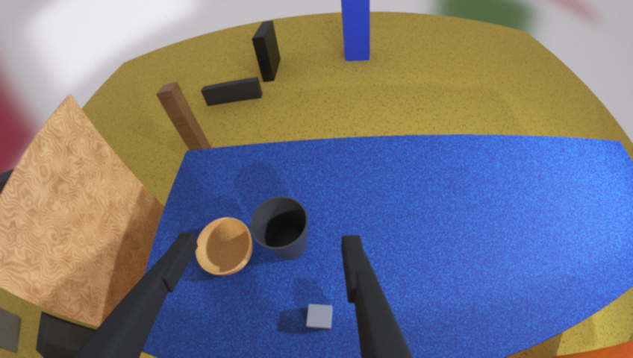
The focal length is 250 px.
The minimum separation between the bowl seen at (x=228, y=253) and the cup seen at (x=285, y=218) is 1.8 centimeters.
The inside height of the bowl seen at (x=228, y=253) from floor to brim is 4.2 centimeters.
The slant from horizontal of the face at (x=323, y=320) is 0 deg.
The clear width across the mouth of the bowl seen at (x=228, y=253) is 10.0 centimeters.
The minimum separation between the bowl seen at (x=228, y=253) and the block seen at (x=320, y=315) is 12.1 centimeters.
